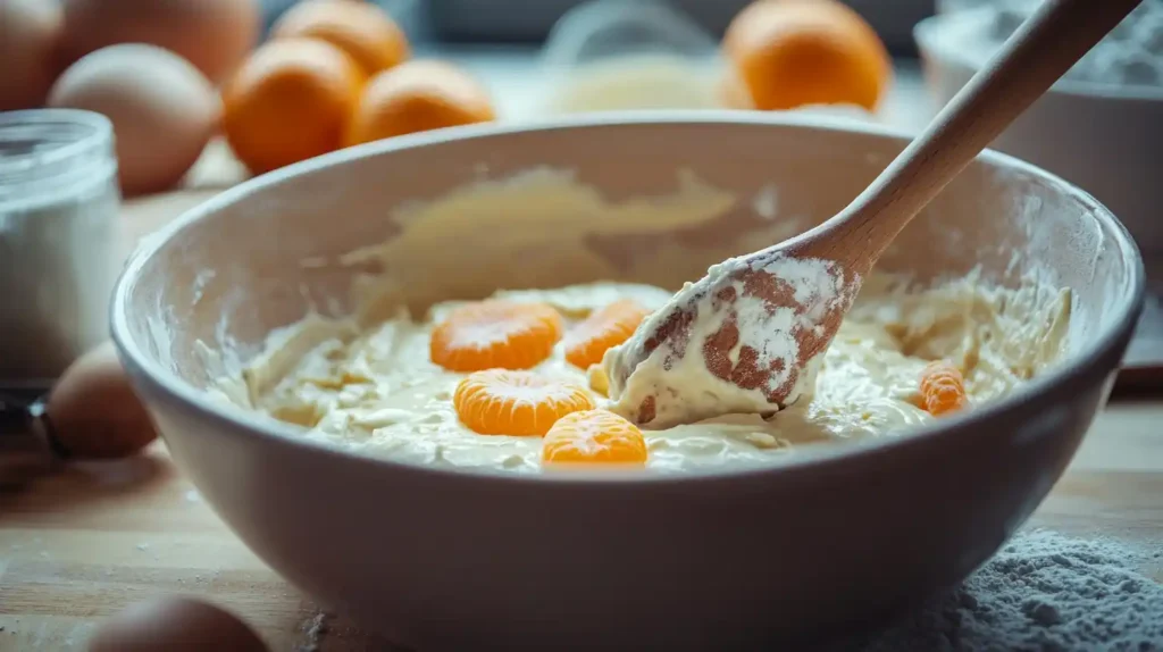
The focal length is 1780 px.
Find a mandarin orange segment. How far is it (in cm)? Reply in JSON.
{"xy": [516, 402], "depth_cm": 49.5}
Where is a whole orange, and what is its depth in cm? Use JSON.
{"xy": [418, 101], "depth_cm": 67.3}
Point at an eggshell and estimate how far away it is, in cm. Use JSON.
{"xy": [144, 109], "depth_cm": 68.8}
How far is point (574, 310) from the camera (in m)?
0.57
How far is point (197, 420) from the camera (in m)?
0.41
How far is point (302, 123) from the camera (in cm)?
70.7
